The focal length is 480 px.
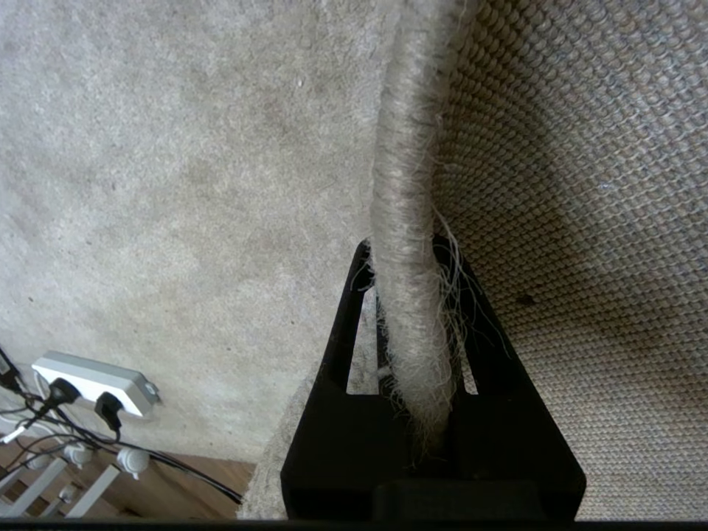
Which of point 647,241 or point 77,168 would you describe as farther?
point 77,168

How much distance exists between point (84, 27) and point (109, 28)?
0.021 meters

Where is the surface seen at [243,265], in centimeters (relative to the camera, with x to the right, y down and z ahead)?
(-8.8, 0.0, 38.5)

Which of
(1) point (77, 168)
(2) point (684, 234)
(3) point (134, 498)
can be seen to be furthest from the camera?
(3) point (134, 498)

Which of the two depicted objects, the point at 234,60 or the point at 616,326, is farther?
the point at 234,60

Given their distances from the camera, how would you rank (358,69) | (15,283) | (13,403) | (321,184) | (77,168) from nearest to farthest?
(358,69) → (321,184) → (77,168) → (15,283) → (13,403)

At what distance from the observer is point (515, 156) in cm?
17.5

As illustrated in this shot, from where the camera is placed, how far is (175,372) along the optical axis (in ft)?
1.846

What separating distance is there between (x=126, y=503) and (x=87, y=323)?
83.1 centimetres

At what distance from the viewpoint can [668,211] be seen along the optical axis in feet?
0.541

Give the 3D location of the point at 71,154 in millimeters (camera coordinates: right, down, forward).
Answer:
(-226, -89, 385)

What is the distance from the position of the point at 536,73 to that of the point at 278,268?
0.813ft

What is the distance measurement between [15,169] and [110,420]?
339 mm

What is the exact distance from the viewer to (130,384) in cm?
59.8

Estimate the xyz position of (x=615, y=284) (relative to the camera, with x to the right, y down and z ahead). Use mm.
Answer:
(103, 7, 184)

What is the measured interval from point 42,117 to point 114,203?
81mm

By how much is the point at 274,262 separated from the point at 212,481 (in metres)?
0.573

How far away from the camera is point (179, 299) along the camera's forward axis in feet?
1.499

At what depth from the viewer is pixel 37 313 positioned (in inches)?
24.58

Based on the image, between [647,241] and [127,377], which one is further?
[127,377]

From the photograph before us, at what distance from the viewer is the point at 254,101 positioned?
0.284 meters

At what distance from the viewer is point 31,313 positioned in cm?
62.8

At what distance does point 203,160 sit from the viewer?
331 millimetres
